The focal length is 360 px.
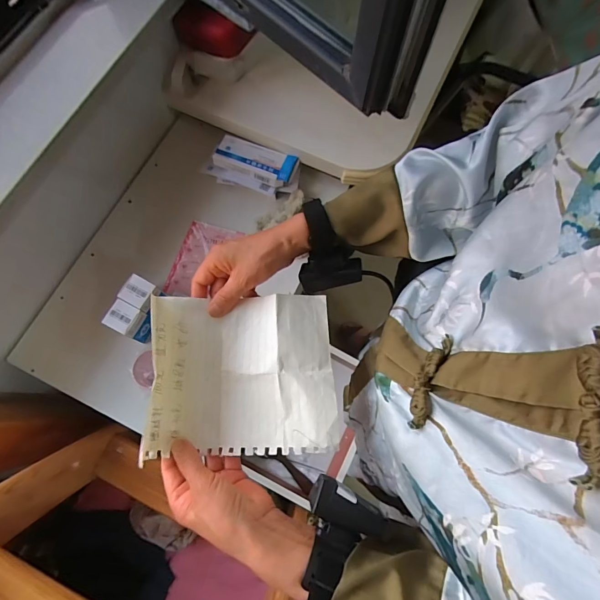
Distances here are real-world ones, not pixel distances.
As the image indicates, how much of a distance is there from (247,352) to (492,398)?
244 mm

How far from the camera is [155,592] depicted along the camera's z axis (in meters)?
0.75

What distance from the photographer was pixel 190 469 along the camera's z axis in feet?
1.13

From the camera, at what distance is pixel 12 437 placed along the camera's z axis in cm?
56.3

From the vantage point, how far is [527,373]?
23.8 cm

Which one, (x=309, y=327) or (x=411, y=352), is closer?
(x=411, y=352)

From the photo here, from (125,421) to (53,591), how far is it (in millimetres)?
245

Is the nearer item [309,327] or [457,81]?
[309,327]

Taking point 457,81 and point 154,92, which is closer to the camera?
point 154,92

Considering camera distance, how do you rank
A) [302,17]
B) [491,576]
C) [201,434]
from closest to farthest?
[491,576] < [201,434] < [302,17]

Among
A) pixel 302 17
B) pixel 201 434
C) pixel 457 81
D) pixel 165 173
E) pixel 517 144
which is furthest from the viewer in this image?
pixel 457 81

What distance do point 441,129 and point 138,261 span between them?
1139 millimetres

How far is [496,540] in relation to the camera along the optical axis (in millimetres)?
196

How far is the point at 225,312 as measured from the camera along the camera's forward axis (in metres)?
0.41

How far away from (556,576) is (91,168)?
78.8 centimetres

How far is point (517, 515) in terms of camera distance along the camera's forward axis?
204mm

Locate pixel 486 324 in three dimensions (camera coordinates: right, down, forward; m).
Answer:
(0.147, 0.019, 0.286)

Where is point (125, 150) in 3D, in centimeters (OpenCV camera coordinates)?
(-33.3, -28.5, 69.2)

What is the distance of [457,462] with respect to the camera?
0.807 ft

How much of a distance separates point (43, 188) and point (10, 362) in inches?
11.80

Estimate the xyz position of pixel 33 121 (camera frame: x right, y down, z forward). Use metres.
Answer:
(-0.531, -0.355, 0.723)

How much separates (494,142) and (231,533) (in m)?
0.41

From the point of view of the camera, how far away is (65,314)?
2.140 ft
